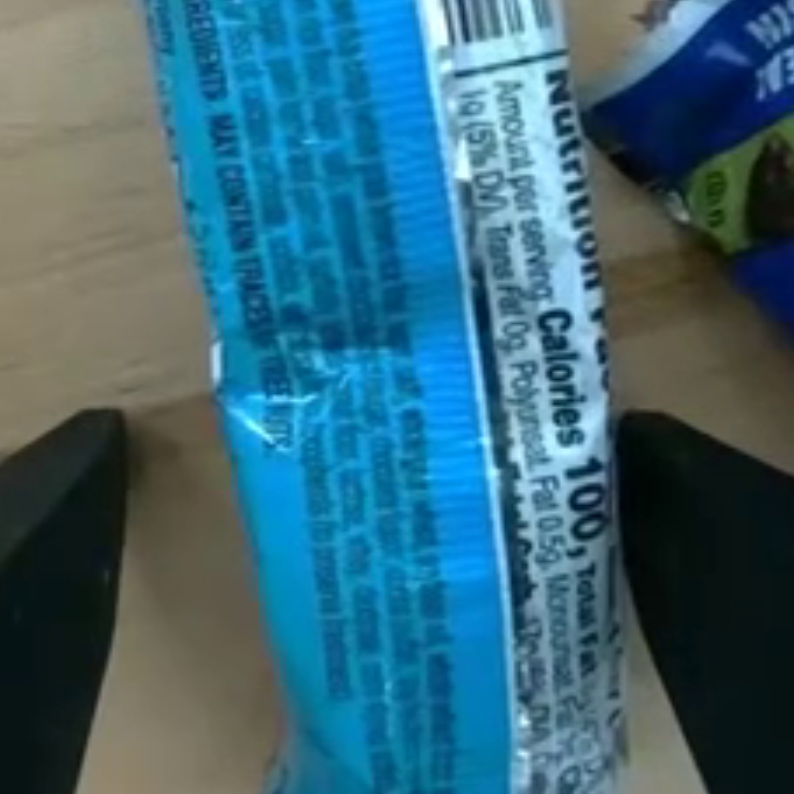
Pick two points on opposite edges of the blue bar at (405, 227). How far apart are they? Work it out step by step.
Actual size ≈ 3.1 cm
Edge pixels: (200, 265), (592, 193)
Size in pixels = sqrt((592 - 200)^2 + (265 - 193)^2) = 399 px
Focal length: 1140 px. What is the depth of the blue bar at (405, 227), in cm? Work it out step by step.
Distance from the camera = focal length * actual size / size in pixels = 1140 * 3.1 / 399 = 8.9 cm
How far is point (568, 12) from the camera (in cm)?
10.1
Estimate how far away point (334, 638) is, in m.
0.091
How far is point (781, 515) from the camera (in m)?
0.081
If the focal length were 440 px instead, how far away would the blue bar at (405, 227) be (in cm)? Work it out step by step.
Distance from the camera = focal length * actual size / size in pixels = 440 * 3.1 / 399 = 3.4 cm
